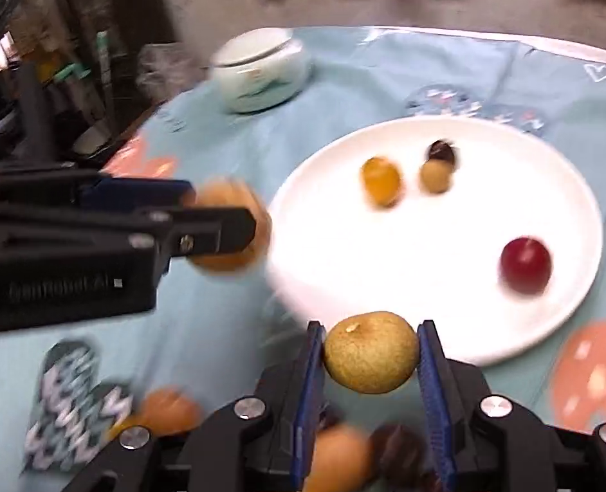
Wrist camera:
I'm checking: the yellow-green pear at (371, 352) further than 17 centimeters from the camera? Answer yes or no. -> No.
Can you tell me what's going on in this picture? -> Two black robot grippers are at work over a table with a patterned blue-green cloth, where a white plate holds a few small round items, more fruit-like objects lie in front, and a lidded jar stands behind.
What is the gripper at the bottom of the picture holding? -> A round, yellowish-brown fruit
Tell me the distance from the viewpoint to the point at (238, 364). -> Depth: 27.5 centimeters.
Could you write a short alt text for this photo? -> Robot grippers handle round fruits near a white plate on a blue-green tablecloth.
